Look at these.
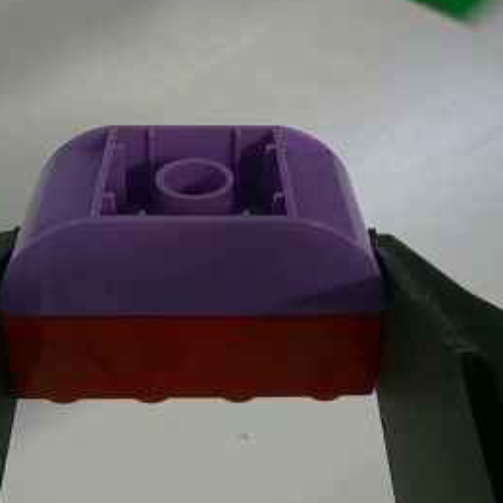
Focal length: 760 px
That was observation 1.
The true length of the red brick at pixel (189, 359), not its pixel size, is 6.1 cm.
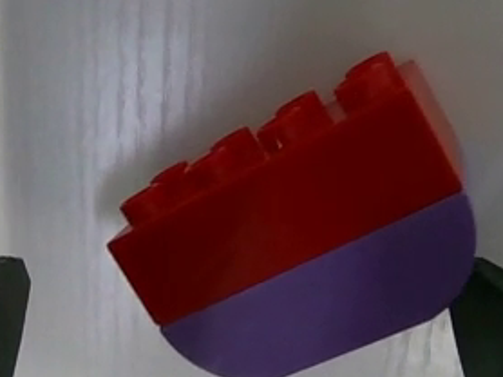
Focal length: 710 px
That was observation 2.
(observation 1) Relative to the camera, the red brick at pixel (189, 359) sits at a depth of 12.5 cm.
